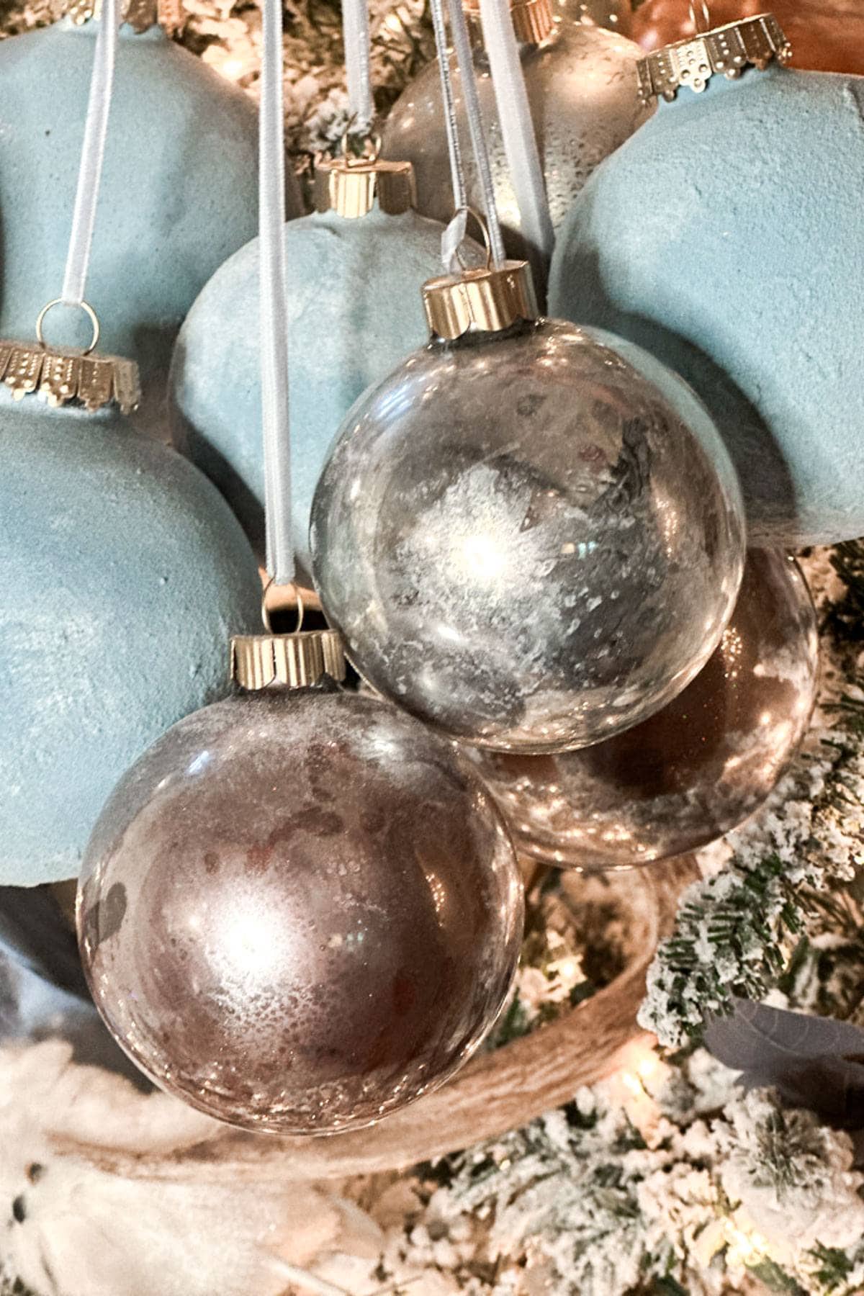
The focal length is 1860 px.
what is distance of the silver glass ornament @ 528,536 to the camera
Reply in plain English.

The silver glass ornament @ 528,536 sits 10.6 inches from the camera.

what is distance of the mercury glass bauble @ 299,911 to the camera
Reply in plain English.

The mercury glass bauble @ 299,911 sits 10.7 inches from the camera.

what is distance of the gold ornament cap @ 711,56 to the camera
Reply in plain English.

The gold ornament cap @ 711,56 sits 12.6 inches from the camera.

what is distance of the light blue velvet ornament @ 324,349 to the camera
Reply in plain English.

The light blue velvet ornament @ 324,349 sits 12.7 inches from the camera.

